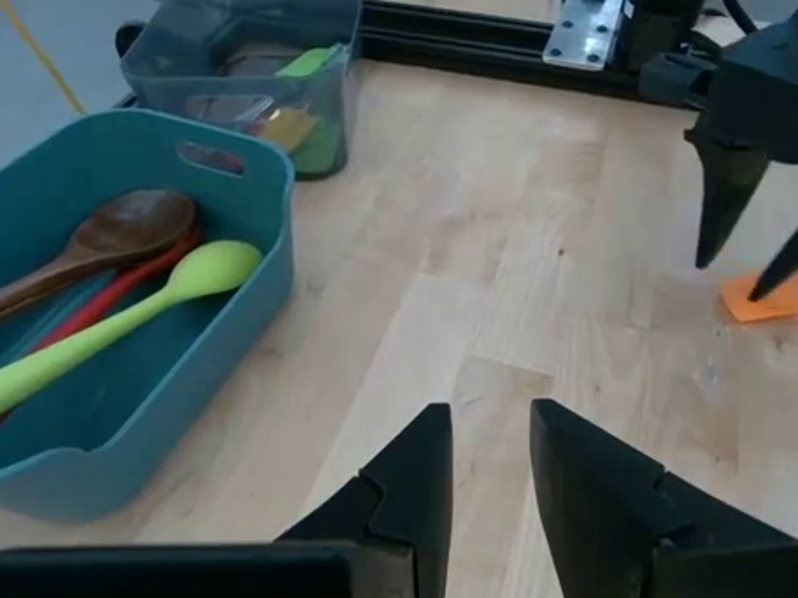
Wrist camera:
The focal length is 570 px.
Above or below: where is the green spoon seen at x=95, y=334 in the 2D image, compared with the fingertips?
above
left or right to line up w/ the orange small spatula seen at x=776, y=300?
right
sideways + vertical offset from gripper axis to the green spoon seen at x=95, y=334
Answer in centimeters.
16 centimeters to the left, 4 centimeters down
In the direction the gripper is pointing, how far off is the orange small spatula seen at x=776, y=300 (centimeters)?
about 21 centimeters
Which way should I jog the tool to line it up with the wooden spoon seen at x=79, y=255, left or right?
left
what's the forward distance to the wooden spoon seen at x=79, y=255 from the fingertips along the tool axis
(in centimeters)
about 19 centimeters
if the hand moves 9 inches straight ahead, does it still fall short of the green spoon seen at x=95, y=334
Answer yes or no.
no
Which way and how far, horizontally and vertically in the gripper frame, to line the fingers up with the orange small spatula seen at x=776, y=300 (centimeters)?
19 centimeters to the right, 4 centimeters down
